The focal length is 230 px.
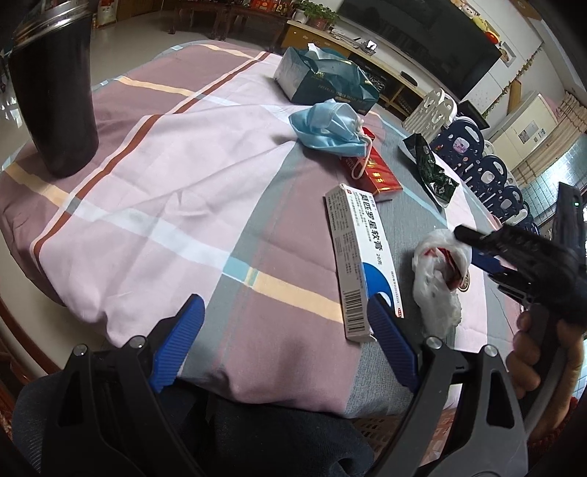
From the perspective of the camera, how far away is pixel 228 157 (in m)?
0.195

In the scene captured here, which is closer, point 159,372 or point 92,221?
point 159,372

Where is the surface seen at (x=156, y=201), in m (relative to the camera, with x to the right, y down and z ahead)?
(-0.091, -0.024, 0.140)

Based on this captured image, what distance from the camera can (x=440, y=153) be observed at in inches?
48.41

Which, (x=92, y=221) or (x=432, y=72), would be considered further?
(x=432, y=72)

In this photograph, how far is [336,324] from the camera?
159 mm

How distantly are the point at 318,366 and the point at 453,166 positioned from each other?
1.747 m

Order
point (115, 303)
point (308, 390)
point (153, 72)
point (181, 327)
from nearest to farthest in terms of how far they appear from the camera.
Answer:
point (181, 327) < point (115, 303) < point (308, 390) < point (153, 72)

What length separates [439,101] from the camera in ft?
3.991

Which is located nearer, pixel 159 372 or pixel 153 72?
pixel 159 372

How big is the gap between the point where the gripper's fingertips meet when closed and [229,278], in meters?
0.040

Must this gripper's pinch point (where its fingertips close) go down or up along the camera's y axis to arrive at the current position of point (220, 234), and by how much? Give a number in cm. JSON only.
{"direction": "up", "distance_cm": 3.6}

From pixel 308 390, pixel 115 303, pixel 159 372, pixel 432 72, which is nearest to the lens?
pixel 159 372

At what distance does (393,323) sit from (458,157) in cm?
172.2

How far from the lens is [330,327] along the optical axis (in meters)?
0.156

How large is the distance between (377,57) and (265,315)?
2675mm

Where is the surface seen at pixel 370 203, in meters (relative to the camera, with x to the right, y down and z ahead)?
(0.083, -0.032, 0.204)

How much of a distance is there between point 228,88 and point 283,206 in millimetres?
203

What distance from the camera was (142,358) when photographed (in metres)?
0.061

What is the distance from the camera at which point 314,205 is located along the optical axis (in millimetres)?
205

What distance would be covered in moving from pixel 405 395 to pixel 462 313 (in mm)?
156

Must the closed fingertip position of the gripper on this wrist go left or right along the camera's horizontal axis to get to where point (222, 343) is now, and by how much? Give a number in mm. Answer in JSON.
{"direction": "left", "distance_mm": 38}

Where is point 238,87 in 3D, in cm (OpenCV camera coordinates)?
(-6.5, -21.0, 26.5)

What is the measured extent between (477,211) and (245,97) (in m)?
0.582

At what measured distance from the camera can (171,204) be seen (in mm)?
140

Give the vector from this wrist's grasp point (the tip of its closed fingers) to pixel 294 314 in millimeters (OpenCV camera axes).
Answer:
(7, 20, 21)

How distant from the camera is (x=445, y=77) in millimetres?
1505
